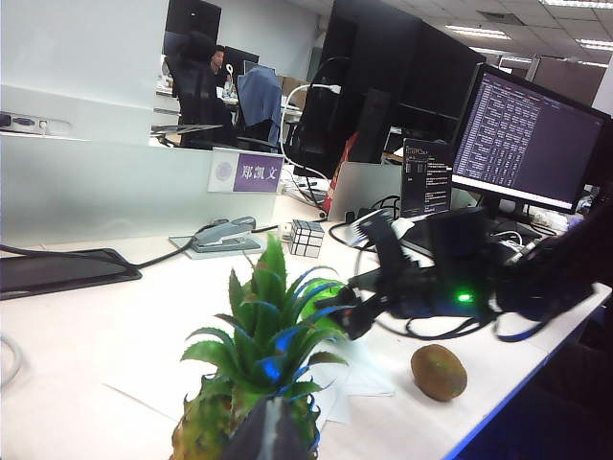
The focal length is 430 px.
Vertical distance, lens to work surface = 32 cm
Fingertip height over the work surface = 25 cm
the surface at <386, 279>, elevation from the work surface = 13 cm
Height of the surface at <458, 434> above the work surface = 0 cm
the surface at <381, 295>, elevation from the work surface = 11 cm
